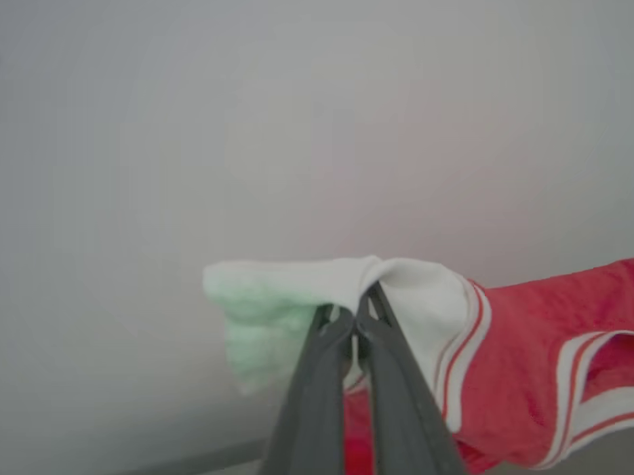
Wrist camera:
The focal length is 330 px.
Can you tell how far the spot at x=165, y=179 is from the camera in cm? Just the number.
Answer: 26.7
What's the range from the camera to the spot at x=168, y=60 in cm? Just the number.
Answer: 23.7
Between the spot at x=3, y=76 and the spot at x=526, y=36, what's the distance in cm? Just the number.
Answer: 40.3
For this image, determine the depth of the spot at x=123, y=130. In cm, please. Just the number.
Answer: 25.2
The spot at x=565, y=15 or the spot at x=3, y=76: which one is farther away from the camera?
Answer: spot at x=565, y=15
